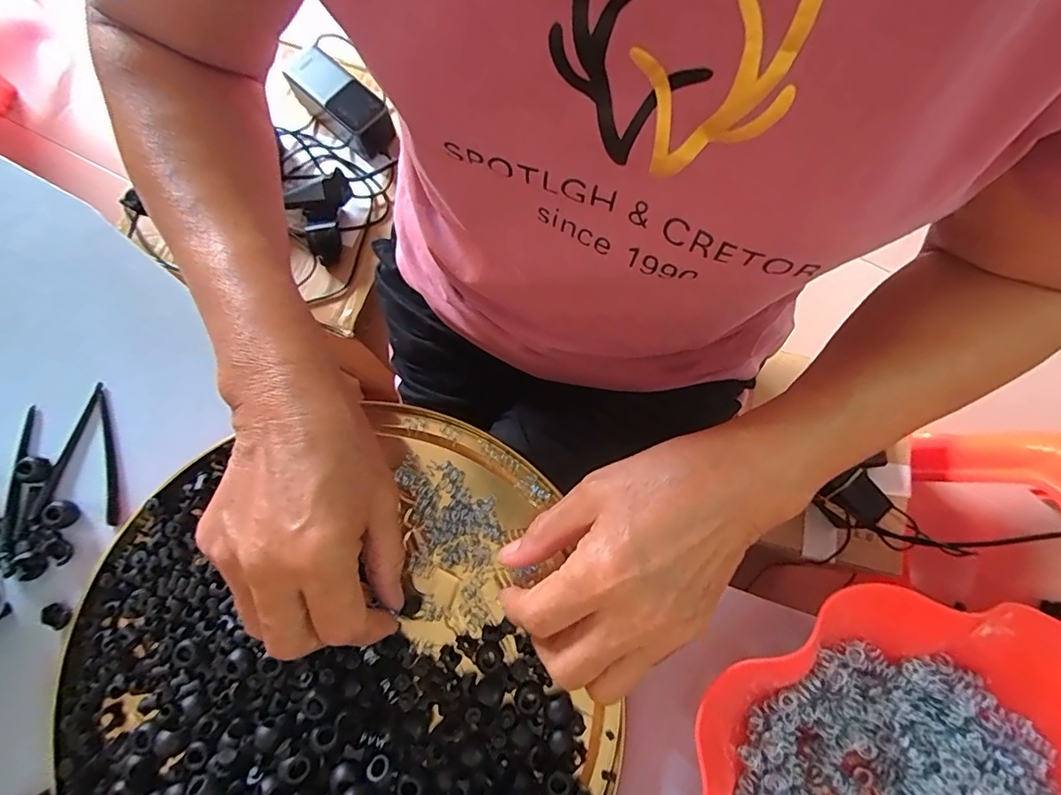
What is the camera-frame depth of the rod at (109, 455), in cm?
31.4
